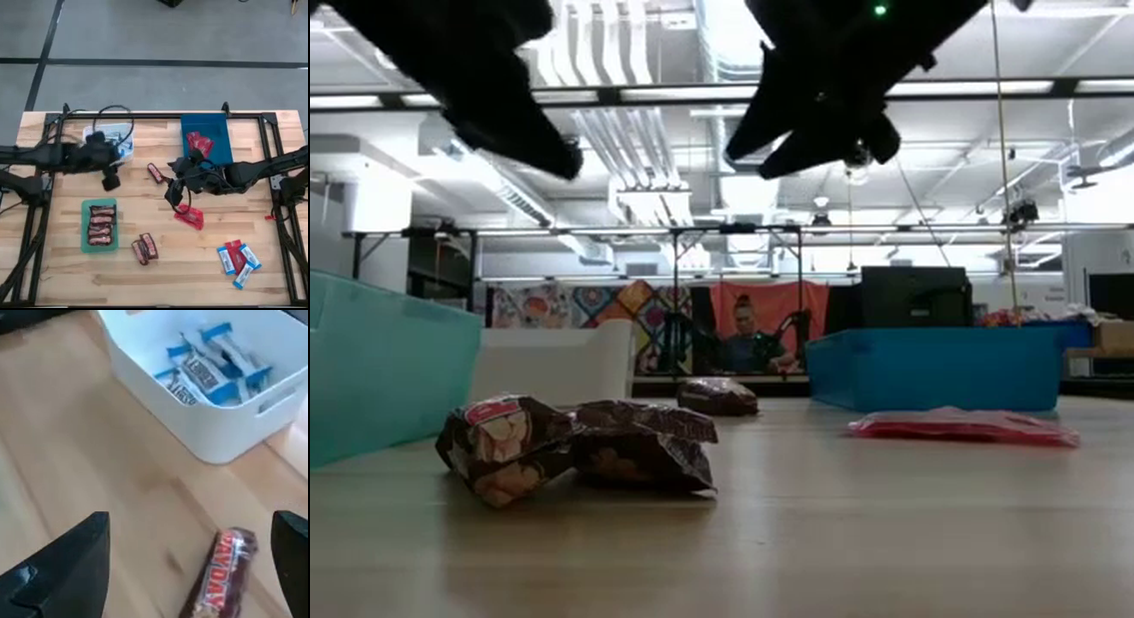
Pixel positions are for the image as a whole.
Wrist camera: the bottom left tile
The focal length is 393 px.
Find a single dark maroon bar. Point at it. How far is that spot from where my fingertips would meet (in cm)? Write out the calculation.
Where the fingertips would meet: pixel (202, 532), depth ≈ 10.9 cm
Single dark maroon bar: pixel (221, 586), depth ≈ 26.3 cm
Forward = object depth - fingertip depth = 26.3 - 10.9 = 15.4 cm
Right of the fingertips ≈ 2.7 cm
Down from the fingertips ≈ 6.2 cm
Straight-line distance = √(forward² + right² + down²) = √(15.4² + 2.7² + 6.2²) = 16.8 cm
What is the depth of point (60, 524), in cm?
32.3
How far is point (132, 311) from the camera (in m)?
0.429
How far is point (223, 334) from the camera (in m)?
0.429
